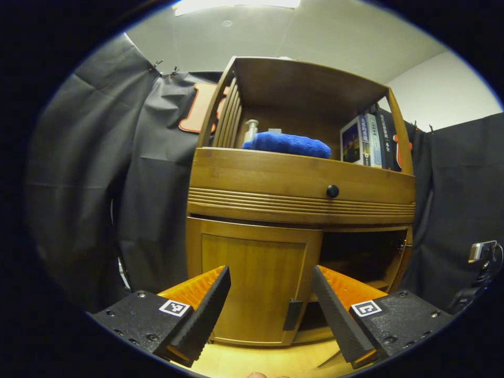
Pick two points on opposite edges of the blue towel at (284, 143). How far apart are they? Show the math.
Physical span ≈ 17.0 cm
Endpoints: (252, 140), (330, 149)
Span in the image = √((330 − 252)² + (149 − 140)²) = 79 px
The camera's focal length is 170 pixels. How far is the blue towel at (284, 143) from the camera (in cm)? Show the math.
Depth = focal length × physical span / span in the image = 170 × 17.0 / 79 = 36.6 cm
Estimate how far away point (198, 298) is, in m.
0.080
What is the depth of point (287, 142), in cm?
33.9
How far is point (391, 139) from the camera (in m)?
0.434
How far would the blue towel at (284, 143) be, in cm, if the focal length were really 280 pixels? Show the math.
Depth = focal length × physical span / span in the image = 280 × 17.0 / 79 = 60.3 cm
